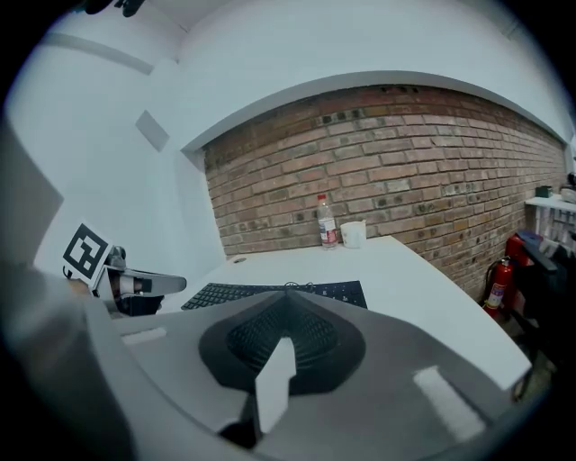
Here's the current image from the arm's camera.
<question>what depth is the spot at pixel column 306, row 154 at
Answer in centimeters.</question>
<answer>It's roughly 55.4 centimeters from the lens.</answer>
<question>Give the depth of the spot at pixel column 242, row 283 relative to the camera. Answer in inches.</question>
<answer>16.5 inches, roughly.</answer>
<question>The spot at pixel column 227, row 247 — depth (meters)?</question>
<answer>Roughly 0.769 meters from the viewpoint.</answer>
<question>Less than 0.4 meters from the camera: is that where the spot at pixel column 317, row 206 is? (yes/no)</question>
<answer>no</answer>
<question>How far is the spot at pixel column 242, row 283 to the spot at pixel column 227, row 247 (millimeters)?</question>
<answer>That's roughly 414 millimeters.</answer>
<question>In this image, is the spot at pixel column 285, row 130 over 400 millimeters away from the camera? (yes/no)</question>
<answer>yes</answer>
